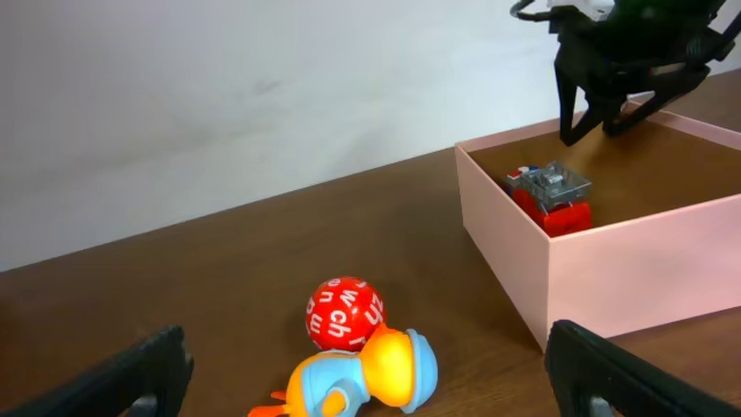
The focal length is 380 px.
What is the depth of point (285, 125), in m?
0.590
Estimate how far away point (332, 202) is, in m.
0.569
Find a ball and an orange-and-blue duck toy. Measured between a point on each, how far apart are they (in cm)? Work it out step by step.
Ball: at (345, 313), depth ≈ 28.8 cm
Orange-and-blue duck toy: at (389, 372), depth ≈ 24.6 cm
Gap across the image ≈ 4.2 cm
Depth gap = 28.8 − 24.6 = 4.2 cm
Distance = √(gap across the image² + depth gap²) = √(4.2² + 4.2²) = 5.9 cm
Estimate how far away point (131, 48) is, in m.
0.509
